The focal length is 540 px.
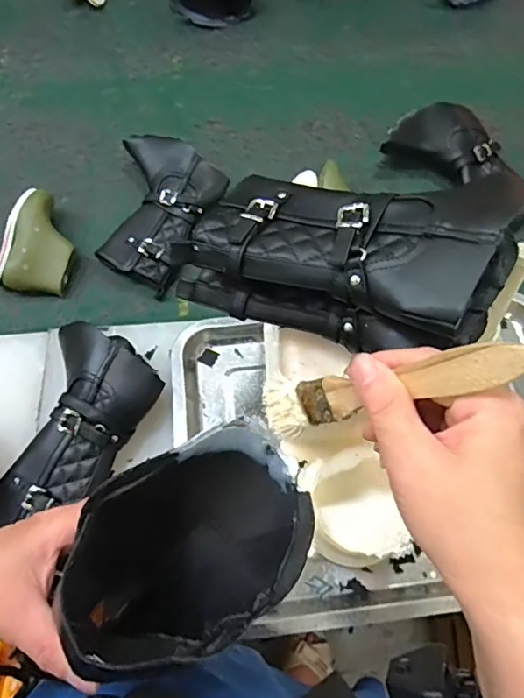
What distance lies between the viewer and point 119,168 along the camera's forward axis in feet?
2.414

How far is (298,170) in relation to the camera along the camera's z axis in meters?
0.719

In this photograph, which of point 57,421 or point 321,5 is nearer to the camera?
point 57,421

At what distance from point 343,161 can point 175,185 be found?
0.232 m

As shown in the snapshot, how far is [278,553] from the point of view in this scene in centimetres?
26.4

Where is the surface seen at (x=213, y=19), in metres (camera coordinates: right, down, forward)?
(-0.079, -0.534, 0.851)

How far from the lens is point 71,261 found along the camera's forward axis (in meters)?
0.664

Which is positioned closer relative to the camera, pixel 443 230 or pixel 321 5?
pixel 443 230

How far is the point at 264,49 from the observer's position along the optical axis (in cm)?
84.2

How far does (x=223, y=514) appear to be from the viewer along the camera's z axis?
286 millimetres

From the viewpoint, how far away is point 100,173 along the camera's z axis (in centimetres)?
73.1

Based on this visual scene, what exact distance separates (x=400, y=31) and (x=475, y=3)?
15.6 cm

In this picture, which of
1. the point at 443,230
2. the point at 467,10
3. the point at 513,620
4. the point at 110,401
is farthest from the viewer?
the point at 467,10

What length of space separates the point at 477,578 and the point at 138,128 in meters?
0.728

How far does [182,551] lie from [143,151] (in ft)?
1.835

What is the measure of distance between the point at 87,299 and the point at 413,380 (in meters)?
0.501

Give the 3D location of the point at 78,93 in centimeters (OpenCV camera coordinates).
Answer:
(-26.8, -37.4, 77.5)

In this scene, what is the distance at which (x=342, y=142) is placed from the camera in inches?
29.97

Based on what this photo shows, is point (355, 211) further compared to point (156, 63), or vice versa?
point (156, 63)

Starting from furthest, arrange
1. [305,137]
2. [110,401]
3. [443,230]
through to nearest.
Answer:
[305,137]
[110,401]
[443,230]

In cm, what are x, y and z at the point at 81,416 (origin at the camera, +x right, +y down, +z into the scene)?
(-16.2, 6.0, 48.9)

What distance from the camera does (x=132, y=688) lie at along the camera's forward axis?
0.310 m

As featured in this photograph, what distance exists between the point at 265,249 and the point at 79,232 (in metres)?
0.437
